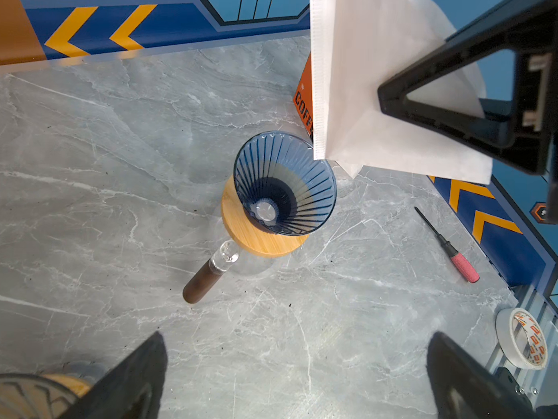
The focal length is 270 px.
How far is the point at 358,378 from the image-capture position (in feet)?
1.208

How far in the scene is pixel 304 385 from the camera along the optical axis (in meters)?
0.345

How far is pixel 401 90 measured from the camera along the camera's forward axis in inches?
5.23

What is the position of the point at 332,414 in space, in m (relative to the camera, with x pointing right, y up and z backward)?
(0.067, -0.236, -0.343)

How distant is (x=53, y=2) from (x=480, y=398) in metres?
0.551

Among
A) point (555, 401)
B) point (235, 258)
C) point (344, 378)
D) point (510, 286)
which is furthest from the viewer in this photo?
point (510, 286)

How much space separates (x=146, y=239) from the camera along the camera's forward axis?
353 mm

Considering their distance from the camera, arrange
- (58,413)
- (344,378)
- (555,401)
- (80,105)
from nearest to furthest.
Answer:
(58,413)
(344,378)
(80,105)
(555,401)

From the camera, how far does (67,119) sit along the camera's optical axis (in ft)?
1.238

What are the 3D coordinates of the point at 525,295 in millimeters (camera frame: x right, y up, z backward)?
(513, -166, -530)

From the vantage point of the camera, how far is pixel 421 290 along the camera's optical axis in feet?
1.483

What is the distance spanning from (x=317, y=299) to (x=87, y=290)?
0.276 m

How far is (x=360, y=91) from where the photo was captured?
161mm

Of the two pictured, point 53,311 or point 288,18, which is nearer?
point 53,311

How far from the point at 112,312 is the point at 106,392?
11.31 inches

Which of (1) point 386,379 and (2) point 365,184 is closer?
(1) point 386,379

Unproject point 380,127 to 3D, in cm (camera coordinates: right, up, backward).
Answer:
(6.4, 4.9, -16.3)

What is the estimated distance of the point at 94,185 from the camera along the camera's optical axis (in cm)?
35.7

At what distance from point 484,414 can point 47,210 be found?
1.364 feet

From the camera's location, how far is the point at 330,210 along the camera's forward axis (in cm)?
24.0

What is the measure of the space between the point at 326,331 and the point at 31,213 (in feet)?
1.243

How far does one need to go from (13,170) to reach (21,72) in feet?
0.465

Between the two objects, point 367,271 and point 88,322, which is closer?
point 88,322
